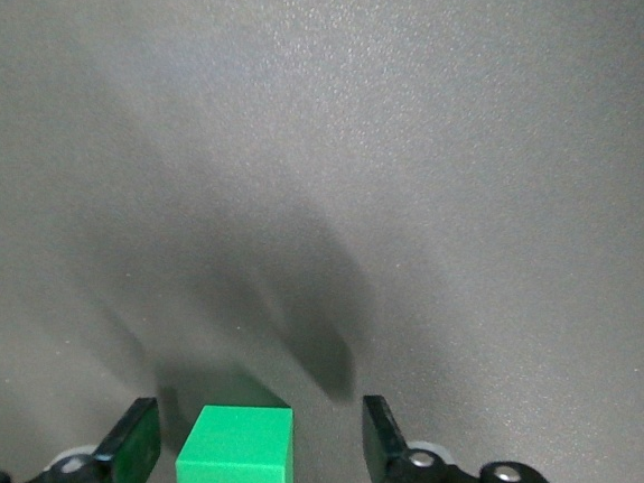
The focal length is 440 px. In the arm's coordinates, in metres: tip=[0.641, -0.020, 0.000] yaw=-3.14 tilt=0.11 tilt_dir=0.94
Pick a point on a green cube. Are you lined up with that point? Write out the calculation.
Green cube: at (234, 464)
Going straight down, the gripper lands at: (261, 432)
Gap right in the image ≈ -0.004 m
Gap up in the image ≈ 0.006 m (as if seen from straight overhead; perspective puts the point's pixel below the landing spot)
Image right, in the arm's axes = (cos(yaw), sin(yaw)) = (cos(-3.14), sin(-3.14)) = (-1.000, -0.002)
Image up, in the arm's axes = (-sin(yaw), cos(yaw)) = (0.002, -1.000)
Move = gap right * image right + gap up * image up = -0.004 * (-1.000, -0.002) + 0.006 * (0.002, -1.000) = (0.004, -0.006) m
Goal = tip + move = (0.641, -0.020) + (0.004, -0.006) = (0.645, -0.026) m
Distance to move = sqrt(0.004^2 + (-0.006)^2) = 0.007 m
Lined up (within 0.02 m)? 0.007 < 0.02, so yes
